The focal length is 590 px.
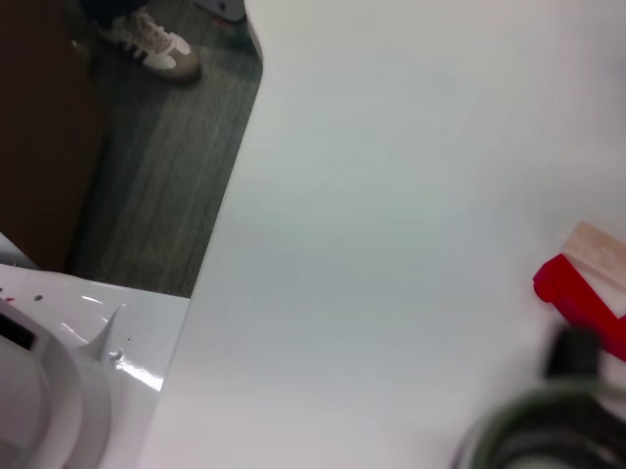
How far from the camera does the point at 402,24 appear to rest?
308 mm

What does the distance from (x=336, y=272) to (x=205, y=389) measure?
7.2cm

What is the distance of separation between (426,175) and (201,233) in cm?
97.5

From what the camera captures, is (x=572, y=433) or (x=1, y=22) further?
(x=1, y=22)

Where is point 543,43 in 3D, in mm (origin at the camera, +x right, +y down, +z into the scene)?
(111, -96, 297)

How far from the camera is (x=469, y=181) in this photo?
268 mm

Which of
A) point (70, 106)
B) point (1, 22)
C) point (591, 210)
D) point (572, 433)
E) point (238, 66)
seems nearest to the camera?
point (572, 433)

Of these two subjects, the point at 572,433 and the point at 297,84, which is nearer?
the point at 572,433

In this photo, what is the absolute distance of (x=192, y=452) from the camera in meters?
0.23

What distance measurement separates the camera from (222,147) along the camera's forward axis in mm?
1289

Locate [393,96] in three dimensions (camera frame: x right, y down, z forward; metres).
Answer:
(0.036, -0.069, 0.290)

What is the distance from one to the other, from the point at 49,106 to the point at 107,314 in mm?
454

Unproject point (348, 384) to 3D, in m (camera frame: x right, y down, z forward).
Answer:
(0.012, 0.058, 0.233)

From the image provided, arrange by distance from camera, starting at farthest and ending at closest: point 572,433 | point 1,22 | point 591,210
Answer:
point 1,22 → point 591,210 → point 572,433

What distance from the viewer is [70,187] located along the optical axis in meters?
1.16

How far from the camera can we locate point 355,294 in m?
0.25

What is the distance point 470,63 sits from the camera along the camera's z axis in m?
0.29

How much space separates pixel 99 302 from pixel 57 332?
0.219 feet

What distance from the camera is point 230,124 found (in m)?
1.31

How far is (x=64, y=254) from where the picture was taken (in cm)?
112.7

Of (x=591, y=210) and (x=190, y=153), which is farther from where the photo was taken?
(x=190, y=153)

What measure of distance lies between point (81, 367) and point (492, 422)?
0.62 metres
